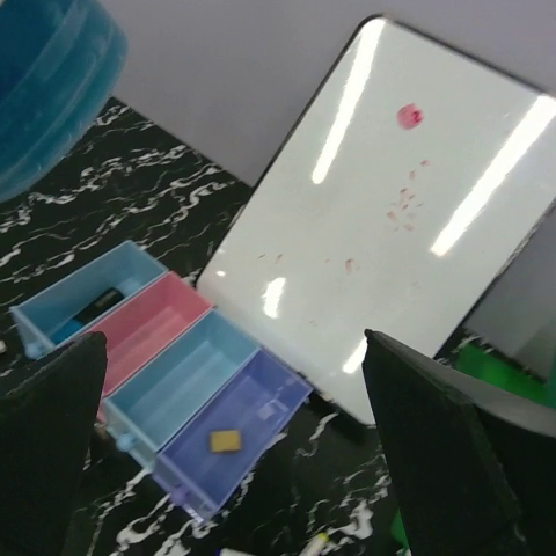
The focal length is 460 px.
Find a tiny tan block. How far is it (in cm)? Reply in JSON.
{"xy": [225, 440], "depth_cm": 49.9}
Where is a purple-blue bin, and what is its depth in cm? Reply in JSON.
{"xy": [256, 404], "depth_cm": 54.8}
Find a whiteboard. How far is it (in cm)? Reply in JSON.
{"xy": [425, 161], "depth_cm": 51.8}
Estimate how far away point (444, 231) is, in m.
0.510
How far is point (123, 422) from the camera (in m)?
0.440
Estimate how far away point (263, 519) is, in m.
0.473
